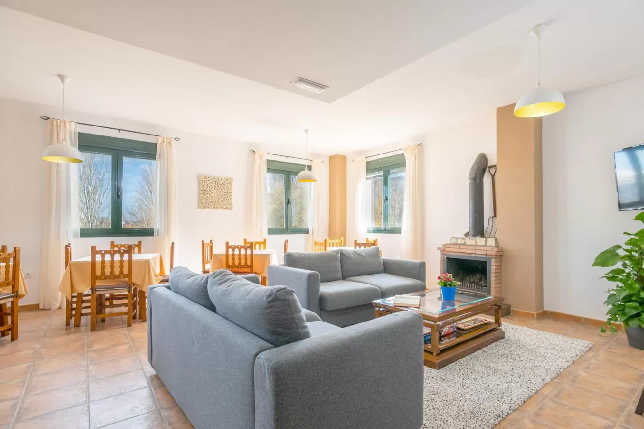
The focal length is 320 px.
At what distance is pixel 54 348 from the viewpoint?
9.33 ft

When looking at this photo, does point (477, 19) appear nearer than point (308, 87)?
Yes

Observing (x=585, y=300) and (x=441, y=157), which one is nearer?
(x=585, y=300)

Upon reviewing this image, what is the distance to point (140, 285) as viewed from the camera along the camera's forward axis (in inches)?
142

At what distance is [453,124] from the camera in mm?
4910

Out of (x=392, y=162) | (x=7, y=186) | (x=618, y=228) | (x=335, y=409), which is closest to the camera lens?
(x=335, y=409)

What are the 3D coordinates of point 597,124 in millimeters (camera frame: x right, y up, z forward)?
(3072, 1008, 3533)

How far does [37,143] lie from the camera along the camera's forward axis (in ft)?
13.7

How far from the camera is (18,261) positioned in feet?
10.0

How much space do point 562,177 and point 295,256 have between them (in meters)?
3.30

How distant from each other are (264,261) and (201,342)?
2908 mm

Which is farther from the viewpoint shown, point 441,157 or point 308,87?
point 441,157

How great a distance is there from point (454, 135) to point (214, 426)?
4.91 m

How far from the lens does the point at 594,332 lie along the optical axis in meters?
3.27

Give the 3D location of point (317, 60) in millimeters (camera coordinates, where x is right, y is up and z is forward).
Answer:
(-33, 1156, 2377)

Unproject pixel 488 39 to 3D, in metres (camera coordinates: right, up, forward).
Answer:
(1.35, 1.42, 2.57)

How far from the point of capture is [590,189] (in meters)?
3.57

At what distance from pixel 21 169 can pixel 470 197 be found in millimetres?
5961

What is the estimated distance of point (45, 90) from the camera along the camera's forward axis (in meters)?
3.68

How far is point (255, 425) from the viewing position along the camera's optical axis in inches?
44.2

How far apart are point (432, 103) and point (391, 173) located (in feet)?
7.22

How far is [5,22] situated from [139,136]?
256cm

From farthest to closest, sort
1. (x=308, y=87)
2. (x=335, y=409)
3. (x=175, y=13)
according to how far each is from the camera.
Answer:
(x=308, y=87) > (x=175, y=13) > (x=335, y=409)
